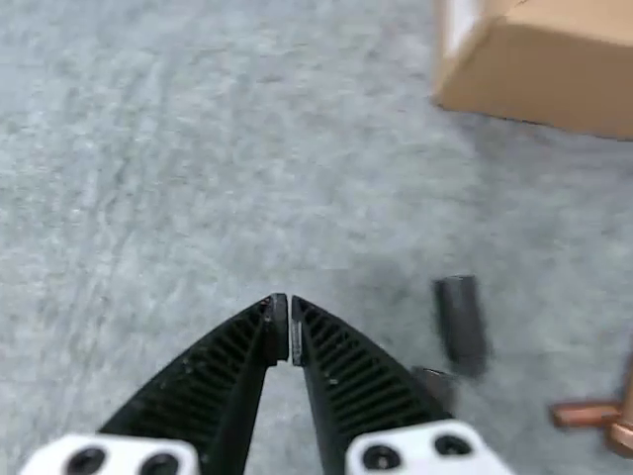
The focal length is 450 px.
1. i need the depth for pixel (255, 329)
about 11.3 centimeters
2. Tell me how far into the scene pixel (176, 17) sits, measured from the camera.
about 20.5 centimeters
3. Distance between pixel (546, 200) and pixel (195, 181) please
about 15.4 centimeters
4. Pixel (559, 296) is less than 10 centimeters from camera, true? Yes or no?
no
